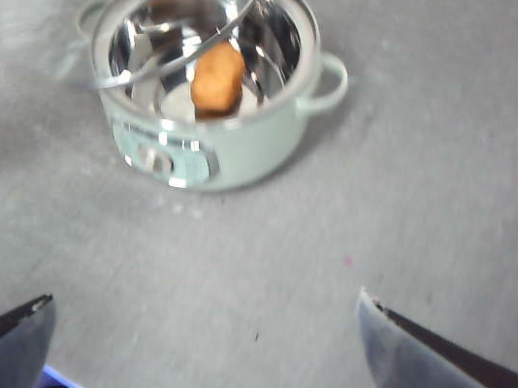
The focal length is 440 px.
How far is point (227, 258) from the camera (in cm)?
49.2
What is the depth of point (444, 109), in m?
0.570
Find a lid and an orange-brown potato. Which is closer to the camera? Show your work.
Lid: at (45, 26), depth ≈ 66.3 cm
Orange-brown potato: at (219, 70), depth ≈ 48.0 cm
Depths: 48.0 < 66.3
Closer to the camera: orange-brown potato
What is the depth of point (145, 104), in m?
0.559
